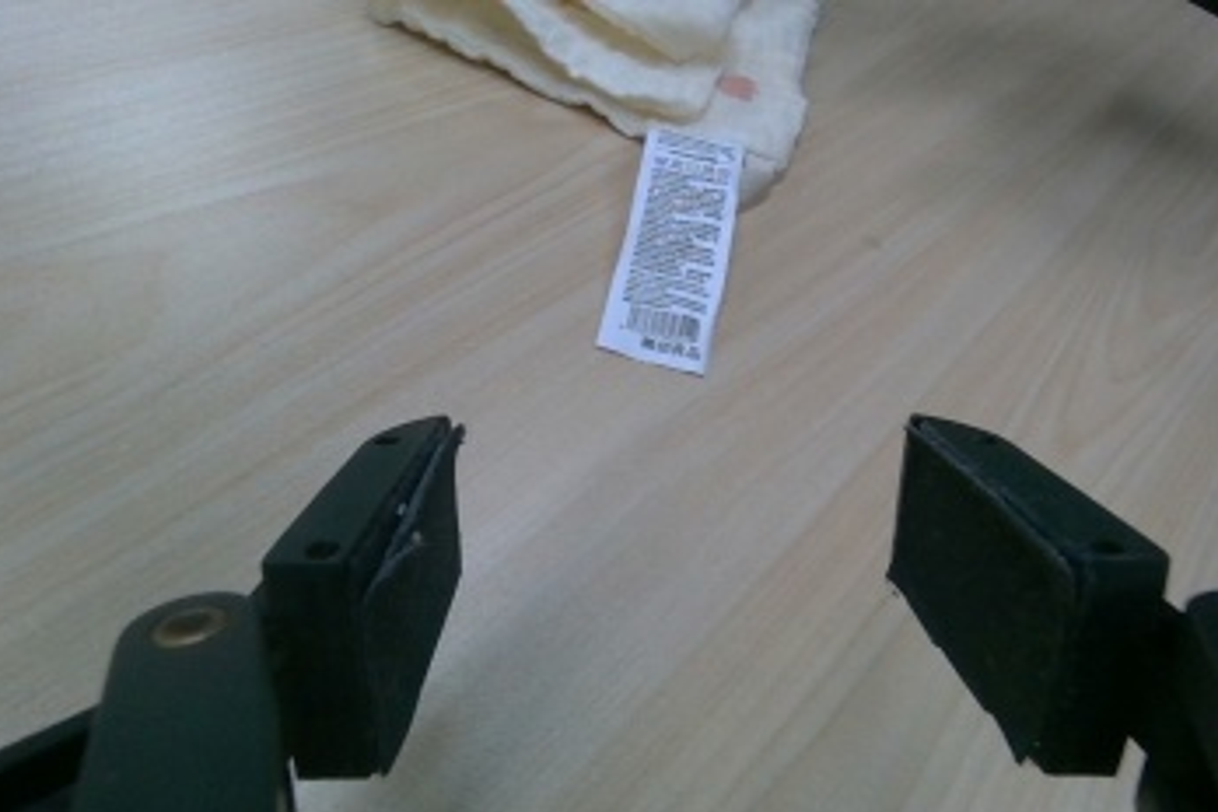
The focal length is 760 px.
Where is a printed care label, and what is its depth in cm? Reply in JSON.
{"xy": [680, 232], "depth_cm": 21.1}
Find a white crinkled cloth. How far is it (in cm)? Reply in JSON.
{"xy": [684, 64], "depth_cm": 26.5}
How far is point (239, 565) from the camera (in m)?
0.142
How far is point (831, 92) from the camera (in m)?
0.291
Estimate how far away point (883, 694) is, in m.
0.155
